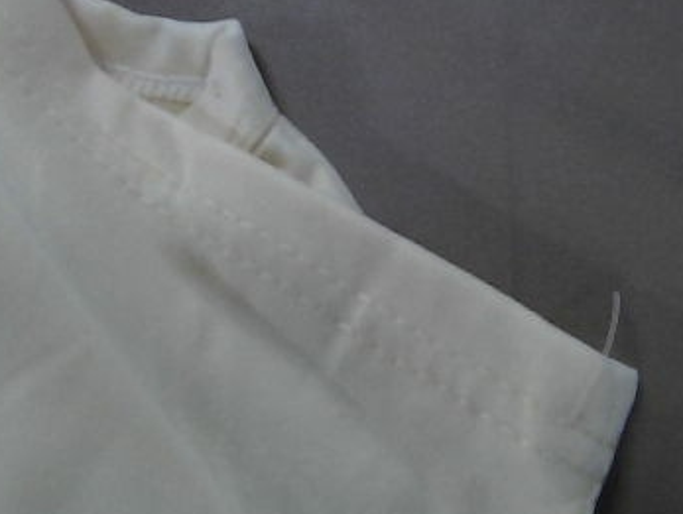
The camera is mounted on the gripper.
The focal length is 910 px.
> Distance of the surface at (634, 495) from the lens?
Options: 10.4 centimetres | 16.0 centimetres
16.0 centimetres
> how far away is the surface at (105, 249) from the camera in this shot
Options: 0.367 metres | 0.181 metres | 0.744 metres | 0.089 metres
0.181 metres
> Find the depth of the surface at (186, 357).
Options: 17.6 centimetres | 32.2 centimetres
17.6 centimetres
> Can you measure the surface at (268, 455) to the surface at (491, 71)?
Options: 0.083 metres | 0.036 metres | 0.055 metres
0.083 metres
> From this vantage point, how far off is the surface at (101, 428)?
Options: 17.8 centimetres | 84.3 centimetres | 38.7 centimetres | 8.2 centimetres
17.8 centimetres
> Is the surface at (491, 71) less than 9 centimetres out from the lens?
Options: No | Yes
No
